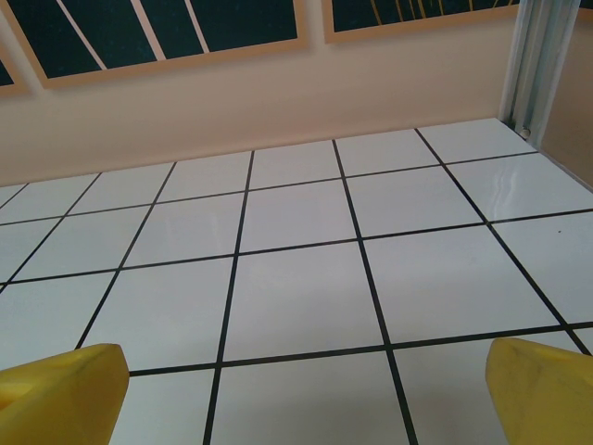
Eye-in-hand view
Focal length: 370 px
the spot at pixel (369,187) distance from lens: 35.2 cm
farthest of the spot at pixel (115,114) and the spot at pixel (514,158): The spot at pixel (115,114)
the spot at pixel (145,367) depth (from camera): 22.2 cm
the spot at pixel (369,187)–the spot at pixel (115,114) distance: 34.1 cm
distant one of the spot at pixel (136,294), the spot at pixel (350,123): The spot at pixel (350,123)
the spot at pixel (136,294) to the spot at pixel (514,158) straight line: 36.5 cm
